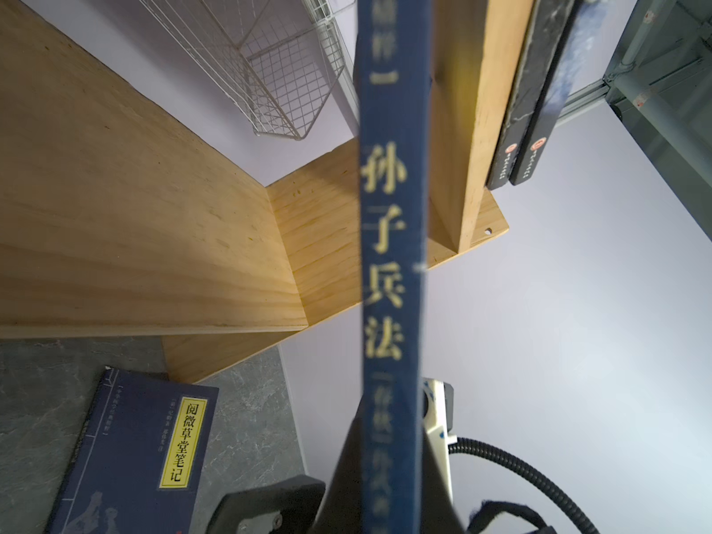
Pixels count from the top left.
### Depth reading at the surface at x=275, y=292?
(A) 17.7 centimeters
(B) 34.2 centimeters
(B)

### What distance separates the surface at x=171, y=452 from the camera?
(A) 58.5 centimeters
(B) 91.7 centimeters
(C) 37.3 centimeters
(C)

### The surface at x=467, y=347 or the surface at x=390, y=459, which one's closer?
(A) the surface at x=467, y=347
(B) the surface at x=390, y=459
(B)

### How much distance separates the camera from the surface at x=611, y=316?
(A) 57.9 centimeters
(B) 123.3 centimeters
(A)

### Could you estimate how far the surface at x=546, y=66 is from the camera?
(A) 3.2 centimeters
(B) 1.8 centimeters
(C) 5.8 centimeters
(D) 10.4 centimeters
(D)

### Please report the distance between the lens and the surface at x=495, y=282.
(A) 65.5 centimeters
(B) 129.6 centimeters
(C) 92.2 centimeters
(A)

